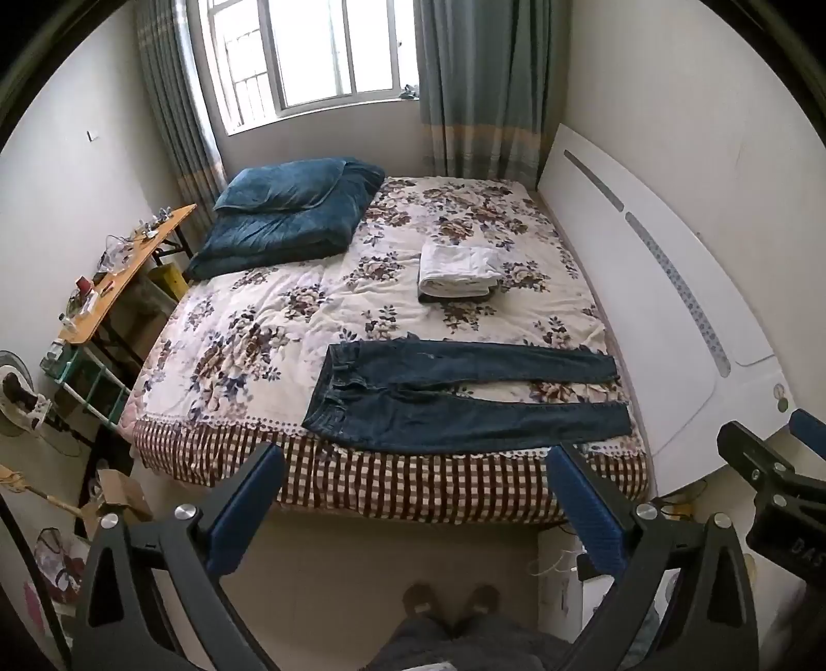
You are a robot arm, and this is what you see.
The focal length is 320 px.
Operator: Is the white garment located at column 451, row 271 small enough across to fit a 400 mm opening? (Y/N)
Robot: Y
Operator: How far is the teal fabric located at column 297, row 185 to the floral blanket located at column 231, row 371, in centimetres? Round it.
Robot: 93 cm
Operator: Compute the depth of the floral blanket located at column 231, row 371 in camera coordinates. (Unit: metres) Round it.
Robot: 0.90 m
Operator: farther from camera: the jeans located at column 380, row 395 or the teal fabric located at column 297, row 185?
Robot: The teal fabric
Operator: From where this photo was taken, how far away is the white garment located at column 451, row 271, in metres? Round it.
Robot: 1.00 m
